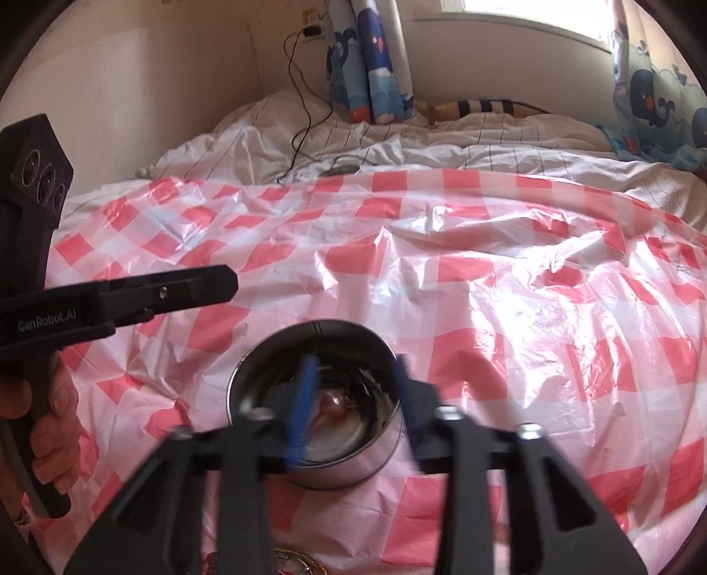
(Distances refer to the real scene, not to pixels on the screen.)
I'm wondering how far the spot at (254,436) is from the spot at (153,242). About 409 millimetres.
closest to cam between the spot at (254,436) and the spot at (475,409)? The spot at (254,436), by the look of it.
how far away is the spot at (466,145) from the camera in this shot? 519 millimetres.
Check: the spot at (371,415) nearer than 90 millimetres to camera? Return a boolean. False
